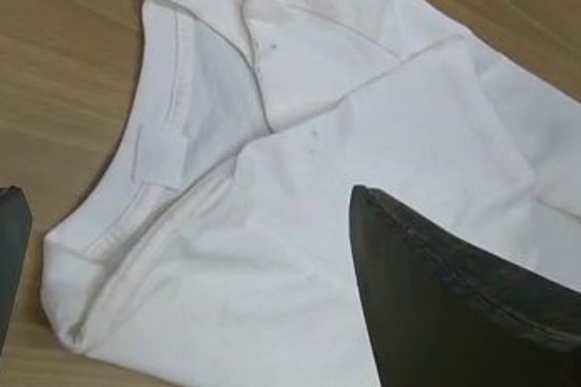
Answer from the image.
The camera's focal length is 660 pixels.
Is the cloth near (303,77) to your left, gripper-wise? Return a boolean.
False
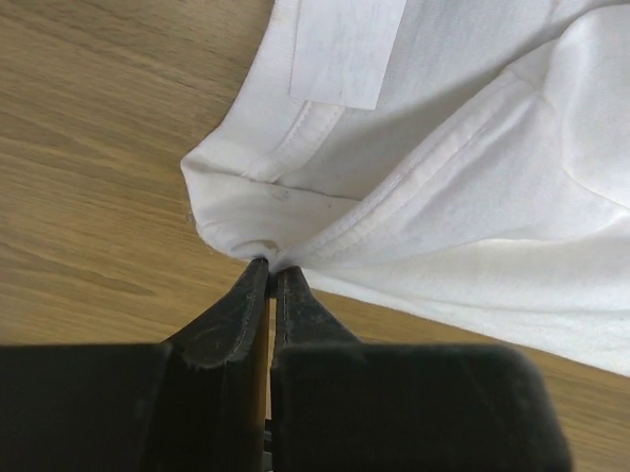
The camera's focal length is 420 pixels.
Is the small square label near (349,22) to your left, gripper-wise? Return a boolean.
False
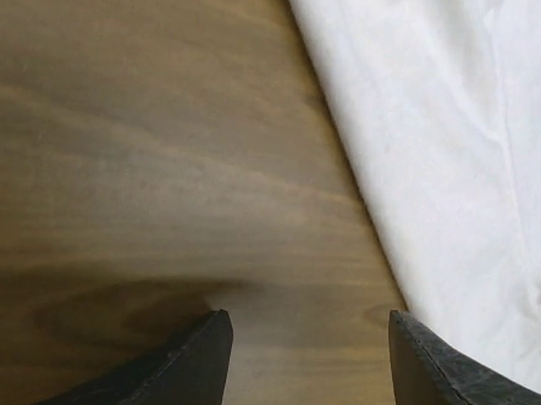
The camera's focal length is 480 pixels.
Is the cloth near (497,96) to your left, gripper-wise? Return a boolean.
False
